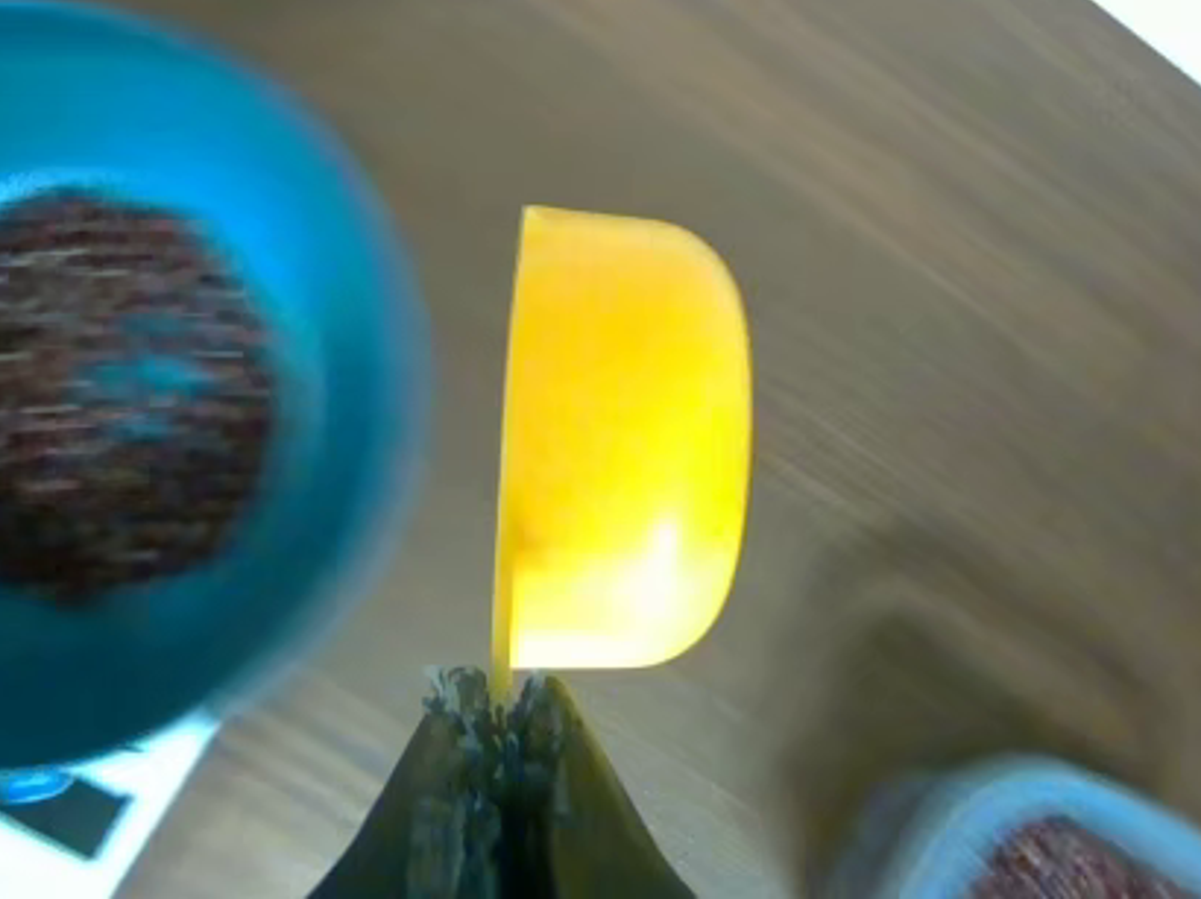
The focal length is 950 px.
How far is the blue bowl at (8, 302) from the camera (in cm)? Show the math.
Physical span ≈ 16.6 cm
Edge pixels: (8, 1), (8, 768)
Apparent span = 768 − 1 = 767 px
Distance from the camera = focal length × physical span / apparent span = 950 × 16.6 / 767 = 20.6 cm
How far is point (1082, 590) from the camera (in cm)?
37.0
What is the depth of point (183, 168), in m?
0.26
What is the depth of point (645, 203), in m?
0.34
